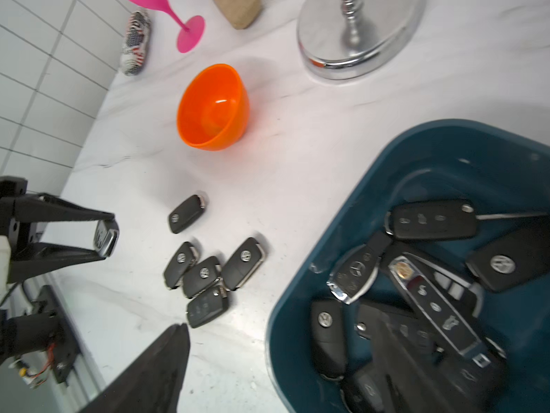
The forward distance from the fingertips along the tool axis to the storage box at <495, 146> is 10 cm.
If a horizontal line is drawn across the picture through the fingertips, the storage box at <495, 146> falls above it.
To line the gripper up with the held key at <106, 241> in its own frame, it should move 19 cm left and 6 cm down.
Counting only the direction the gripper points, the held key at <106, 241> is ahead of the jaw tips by 15 cm.
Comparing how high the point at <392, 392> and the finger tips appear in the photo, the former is lower.
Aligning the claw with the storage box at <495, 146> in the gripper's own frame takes 15 cm right and 5 cm up.
